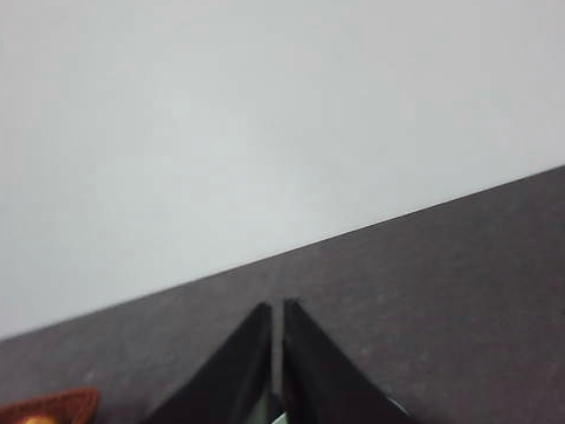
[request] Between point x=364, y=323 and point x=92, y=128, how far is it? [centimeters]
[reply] Roughly 50.4 centimeters.
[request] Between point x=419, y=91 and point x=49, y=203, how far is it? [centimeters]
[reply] Roughly 61.0 centimeters.
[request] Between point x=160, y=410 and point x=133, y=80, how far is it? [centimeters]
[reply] Roughly 74.5 centimeters.
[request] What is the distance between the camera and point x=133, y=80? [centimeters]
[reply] About 76.2 centimeters from the camera.
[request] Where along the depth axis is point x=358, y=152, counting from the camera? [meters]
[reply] It's 0.752 meters away.
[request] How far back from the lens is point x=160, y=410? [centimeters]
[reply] That's 7.9 centimeters.
